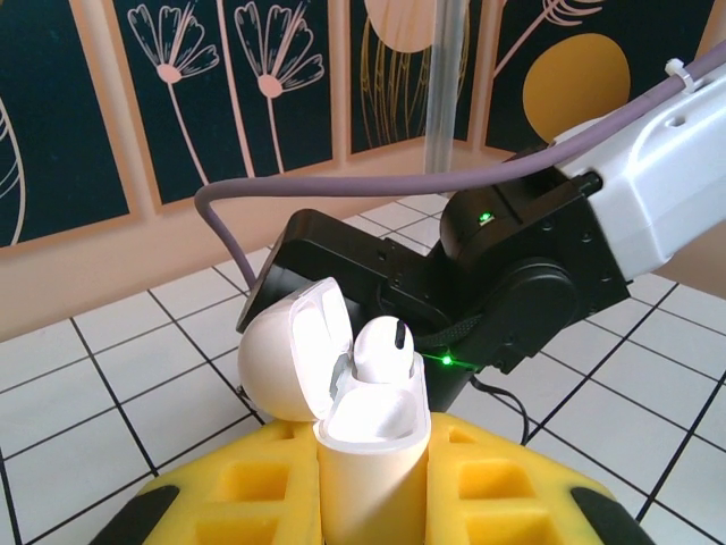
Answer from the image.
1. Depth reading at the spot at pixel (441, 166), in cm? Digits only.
97.1
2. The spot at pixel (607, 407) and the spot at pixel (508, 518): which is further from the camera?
spot at pixel (607, 407)
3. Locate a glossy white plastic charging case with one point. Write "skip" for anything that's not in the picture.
(374, 414)
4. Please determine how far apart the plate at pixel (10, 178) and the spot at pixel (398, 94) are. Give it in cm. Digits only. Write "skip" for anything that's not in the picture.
skip
